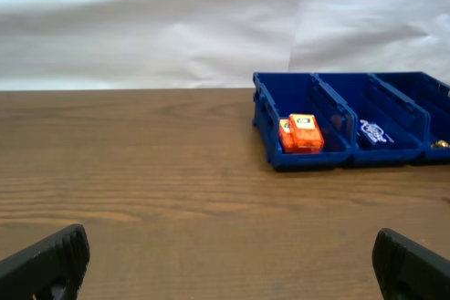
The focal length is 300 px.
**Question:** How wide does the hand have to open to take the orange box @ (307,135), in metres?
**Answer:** ~0.04 m.

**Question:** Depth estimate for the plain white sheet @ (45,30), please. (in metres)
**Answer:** ~0.53 m.

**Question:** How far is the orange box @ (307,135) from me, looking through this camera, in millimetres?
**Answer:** ~386 mm.

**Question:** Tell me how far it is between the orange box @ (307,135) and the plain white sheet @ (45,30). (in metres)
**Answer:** ~0.49 m.

